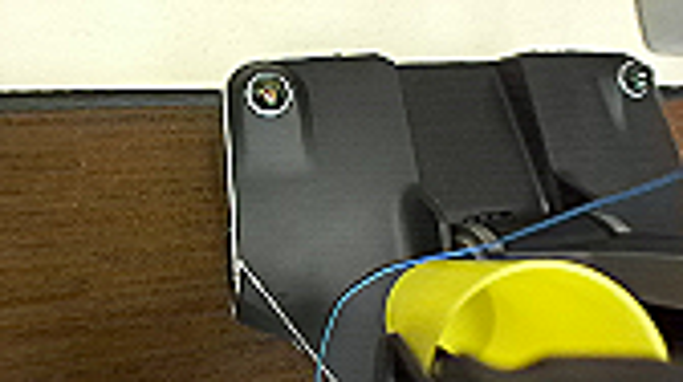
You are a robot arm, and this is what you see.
- distance camera to pixel 119,205 (cm): 66.0
- front-most of pixel 619,294, pixel 241,278: pixel 619,294
- pixel 91,310 observed depth (cm): 63.6
- foreground pick, pixel 469,71 vs pixel 152,54: pixel 469,71
- range pixel 91,310 to pixel 119,205 (cm): 18.7
- direct distance pixel 152,54–pixel 469,71 (cm): 58.6
- dist pixel 241,278 to pixel 254,71 (cm): 24.7
